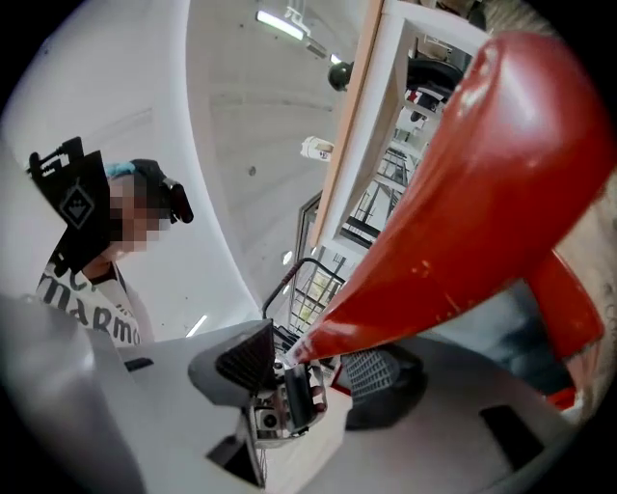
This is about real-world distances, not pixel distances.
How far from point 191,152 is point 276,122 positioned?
287.3 centimetres

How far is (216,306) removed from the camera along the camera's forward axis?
13.885 ft

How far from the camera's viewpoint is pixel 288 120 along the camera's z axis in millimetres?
3174

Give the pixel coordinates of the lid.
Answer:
[482, 211]

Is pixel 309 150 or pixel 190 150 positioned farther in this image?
pixel 190 150

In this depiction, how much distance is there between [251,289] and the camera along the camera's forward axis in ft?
11.43

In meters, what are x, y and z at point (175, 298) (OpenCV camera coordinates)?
(-3.464, 1.293, 2.972)

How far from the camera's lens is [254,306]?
462.8 centimetres

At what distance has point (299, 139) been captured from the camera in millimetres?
3930

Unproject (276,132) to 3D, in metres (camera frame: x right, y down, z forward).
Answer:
(-0.790, -2.987, 3.097)

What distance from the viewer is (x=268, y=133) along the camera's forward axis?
2926mm

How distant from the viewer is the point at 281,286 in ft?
2.64

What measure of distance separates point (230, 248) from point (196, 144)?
1.54 metres

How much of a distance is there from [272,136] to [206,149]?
2712mm

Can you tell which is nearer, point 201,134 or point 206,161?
point 201,134

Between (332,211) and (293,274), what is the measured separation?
0.50 meters

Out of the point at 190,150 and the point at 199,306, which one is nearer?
the point at 190,150

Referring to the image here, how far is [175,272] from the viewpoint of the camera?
2.73 metres
